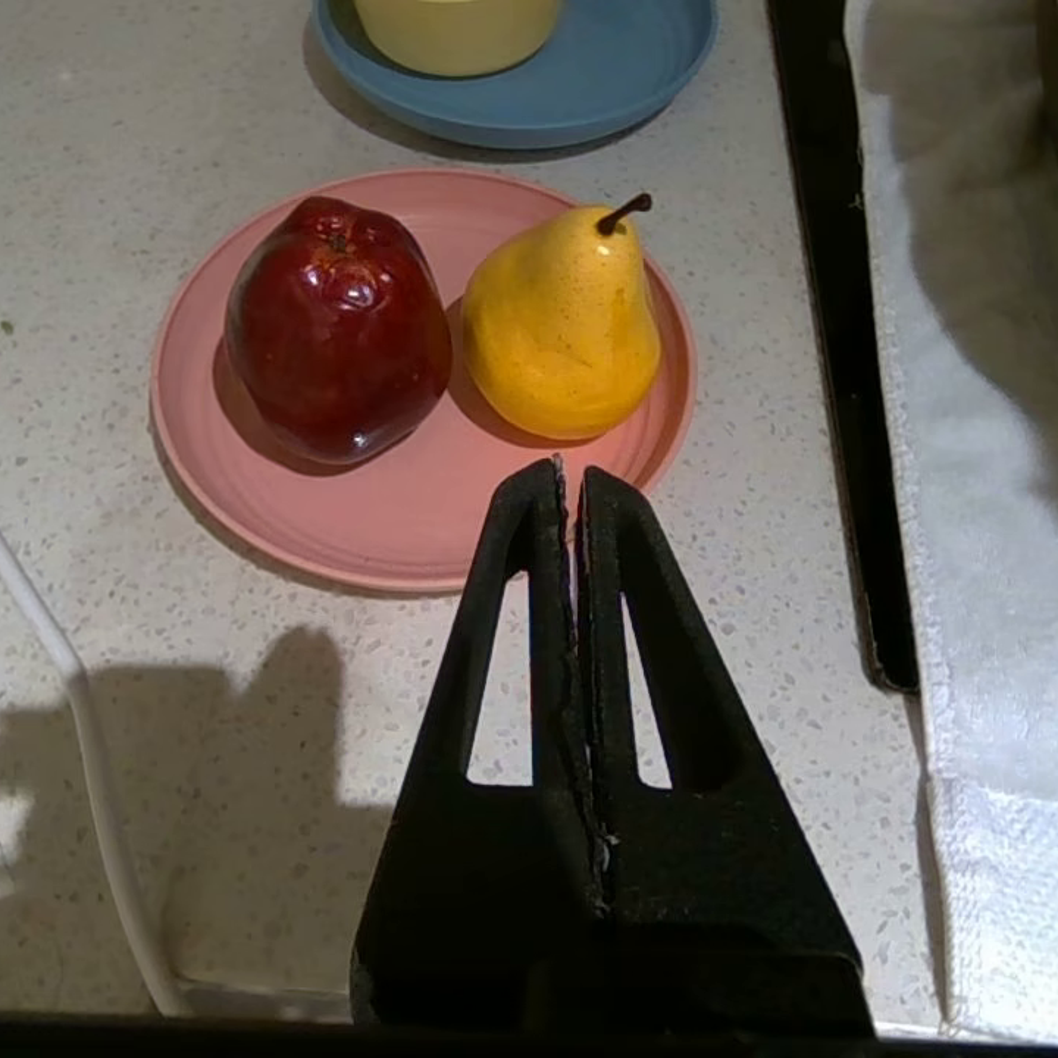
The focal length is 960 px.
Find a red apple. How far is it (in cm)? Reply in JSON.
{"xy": [335, 306], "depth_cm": 28.9}
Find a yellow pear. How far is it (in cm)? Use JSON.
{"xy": [557, 303], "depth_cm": 30.2}
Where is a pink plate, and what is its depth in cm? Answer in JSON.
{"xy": [375, 526], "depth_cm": 34.3}
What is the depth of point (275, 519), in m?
0.341
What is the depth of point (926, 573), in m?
0.329
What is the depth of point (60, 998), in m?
0.271
